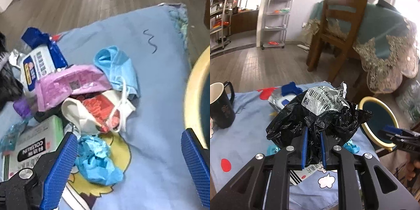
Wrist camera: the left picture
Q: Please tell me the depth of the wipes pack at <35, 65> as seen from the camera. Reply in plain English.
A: Close to 11.2 in.
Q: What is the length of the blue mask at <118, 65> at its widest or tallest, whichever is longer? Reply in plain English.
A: My estimate is 3.3 in.
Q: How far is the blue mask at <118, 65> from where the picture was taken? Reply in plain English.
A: Roughly 10.0 in from the viewpoint.
